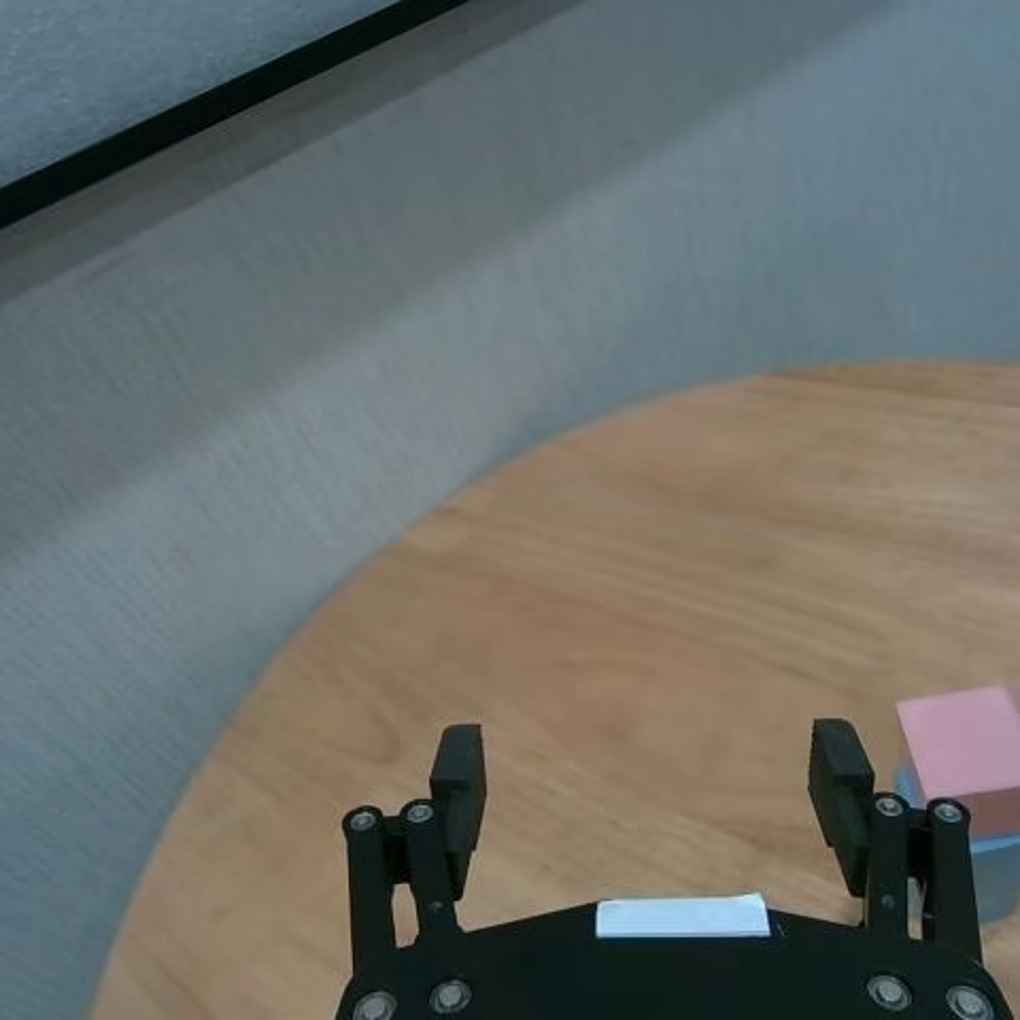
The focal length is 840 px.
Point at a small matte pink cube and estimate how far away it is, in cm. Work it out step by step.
Pixel: (970, 744)
Opposite edges: (958, 690), (992, 833)
Apparent size = sqrt((992 - 958)**2 + (833 - 690)**2) = 147 px
Physical size ~ 3.9 cm
Depth = focal length * physical size / apparent size = 840 * 3.9 / 147 = 22.3 cm
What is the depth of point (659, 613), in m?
0.401
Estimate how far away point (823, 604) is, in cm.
37.9
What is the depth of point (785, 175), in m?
0.599
